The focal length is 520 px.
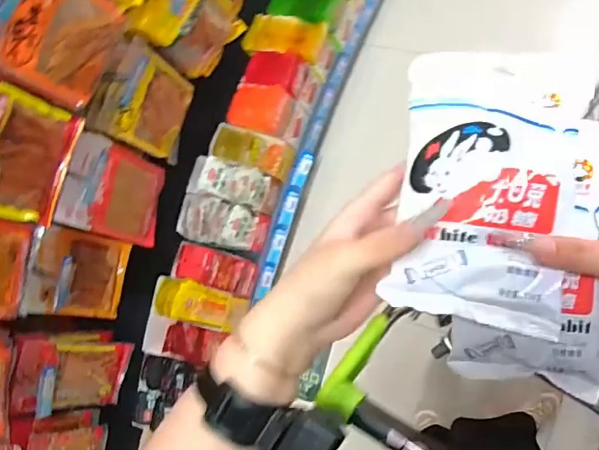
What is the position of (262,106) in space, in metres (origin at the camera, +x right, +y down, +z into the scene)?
(-0.111, -0.315, 1.361)

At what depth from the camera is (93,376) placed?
44.33 inches

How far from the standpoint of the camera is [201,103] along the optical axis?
135.3 centimetres

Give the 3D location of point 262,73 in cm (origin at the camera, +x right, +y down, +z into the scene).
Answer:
(-11.9, -41.1, 137.2)

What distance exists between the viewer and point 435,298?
1.022ft

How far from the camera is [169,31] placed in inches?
40.63

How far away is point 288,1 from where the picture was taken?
141.8cm

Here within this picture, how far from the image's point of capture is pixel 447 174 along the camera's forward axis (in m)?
0.301

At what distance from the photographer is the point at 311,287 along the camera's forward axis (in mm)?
313

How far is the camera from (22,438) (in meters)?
0.892

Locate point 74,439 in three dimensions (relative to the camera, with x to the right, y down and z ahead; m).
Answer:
(-0.543, 0.434, 1.024)

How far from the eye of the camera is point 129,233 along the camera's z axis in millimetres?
1110
